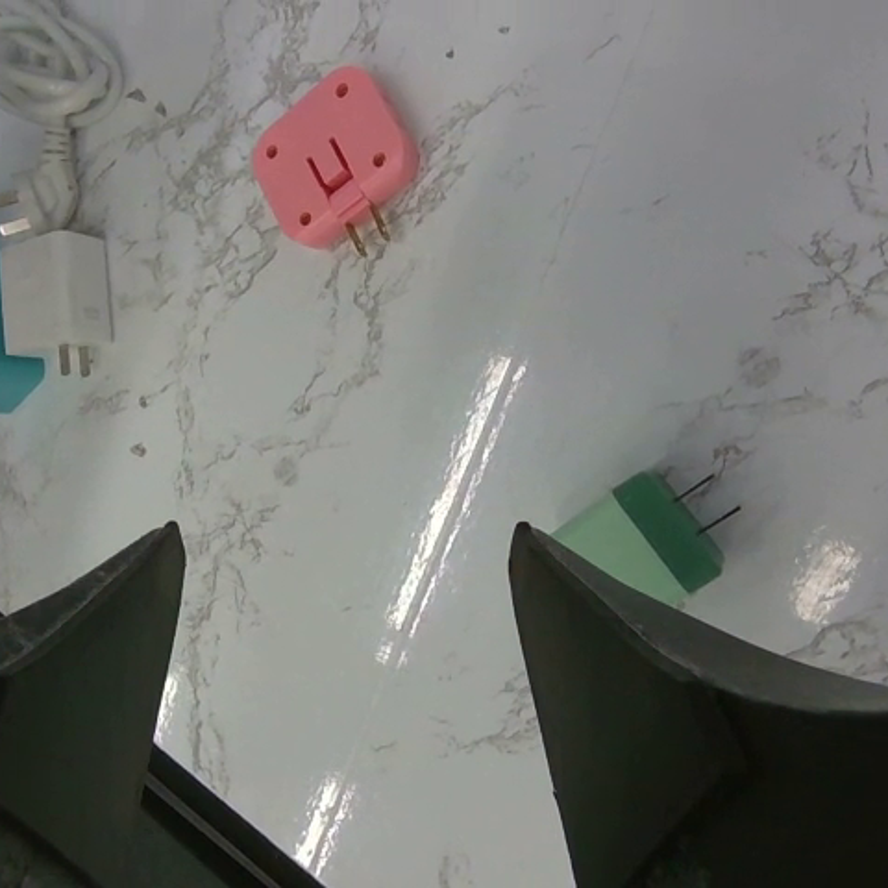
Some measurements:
Query: More than 10 cm wide: is that true of the pink plug seen at (339,156)?
Result: no
